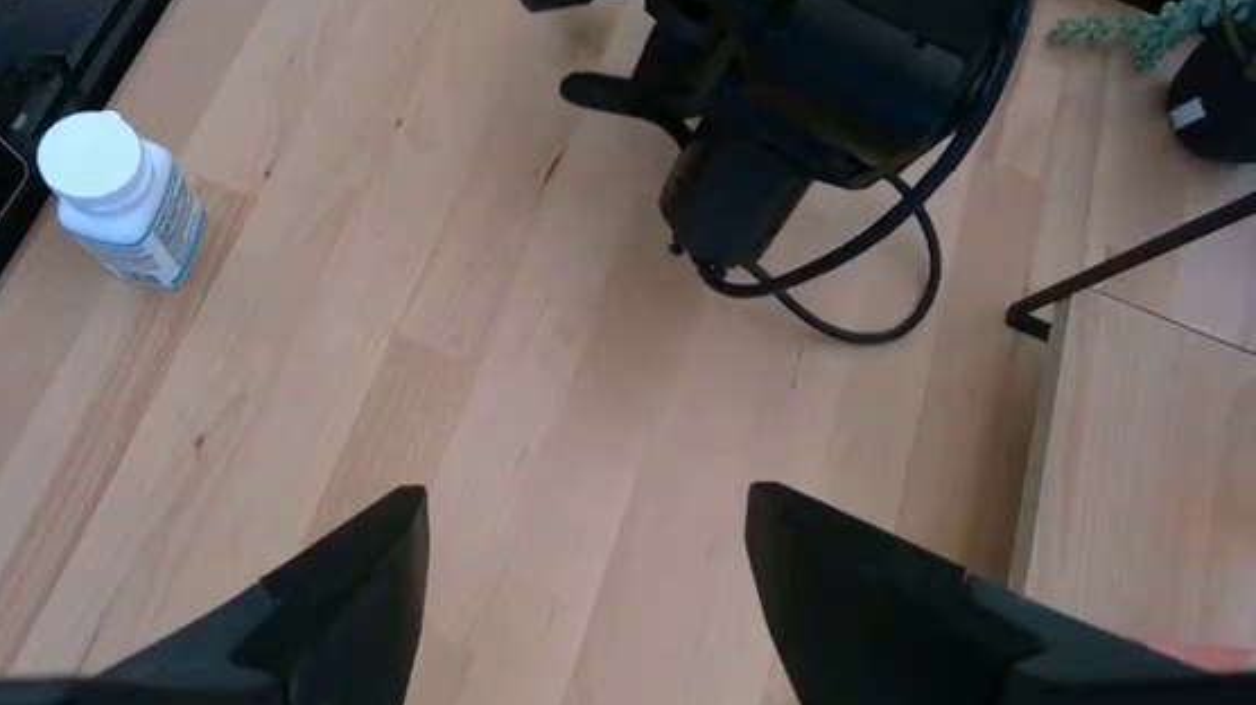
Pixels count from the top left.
Query: Does the white melatonin bottle surpass 2.3 centimetres in width?
Result: Yes.
Query: What's the real length of the white melatonin bottle, longest dimension?
Result: ~8.3 centimetres.
Query: Let's figure out how wide the white cap is.
Result: ~4.0 centimetres.
Query: What depth does the camera see the white cap at?
Result: ~29.8 centimetres.
Query: Let me know the depth of the white melatonin bottle.
Result: ~30.9 centimetres.
